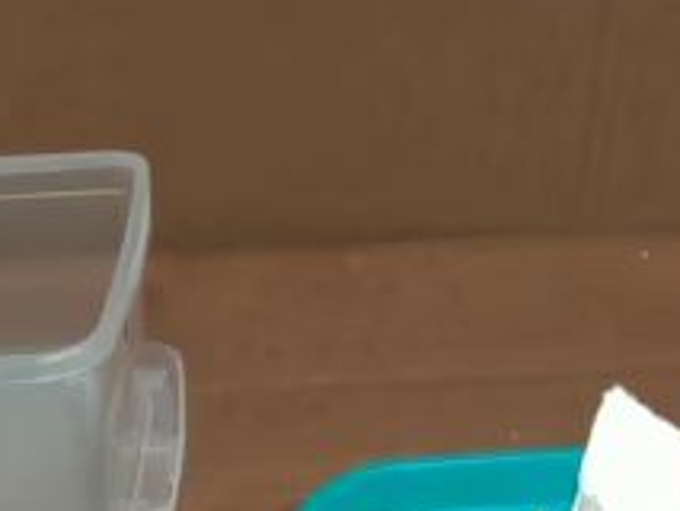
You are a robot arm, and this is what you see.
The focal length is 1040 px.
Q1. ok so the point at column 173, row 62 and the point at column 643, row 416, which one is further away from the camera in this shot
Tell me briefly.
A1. The point at column 173, row 62 is the farther one.

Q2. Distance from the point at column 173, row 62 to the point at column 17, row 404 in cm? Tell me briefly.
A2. About 32.8 centimetres.

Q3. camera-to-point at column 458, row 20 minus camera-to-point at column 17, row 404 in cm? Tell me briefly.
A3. By about 29.3 centimetres.

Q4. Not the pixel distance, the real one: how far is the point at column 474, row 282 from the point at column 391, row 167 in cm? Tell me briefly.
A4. Approximately 8.8 centimetres.

